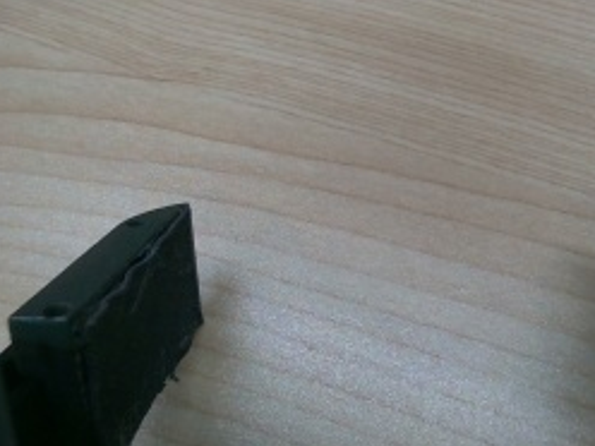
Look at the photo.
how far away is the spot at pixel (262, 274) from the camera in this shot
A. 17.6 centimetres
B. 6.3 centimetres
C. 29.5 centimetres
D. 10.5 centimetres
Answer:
D
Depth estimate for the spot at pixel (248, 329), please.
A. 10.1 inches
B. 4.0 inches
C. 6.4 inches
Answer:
B
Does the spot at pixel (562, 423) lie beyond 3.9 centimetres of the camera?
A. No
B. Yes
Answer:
B
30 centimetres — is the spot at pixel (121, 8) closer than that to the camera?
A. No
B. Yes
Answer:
B
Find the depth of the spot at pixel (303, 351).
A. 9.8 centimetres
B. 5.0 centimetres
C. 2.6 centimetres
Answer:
A
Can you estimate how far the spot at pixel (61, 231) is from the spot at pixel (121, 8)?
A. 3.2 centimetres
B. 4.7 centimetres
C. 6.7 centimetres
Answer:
C
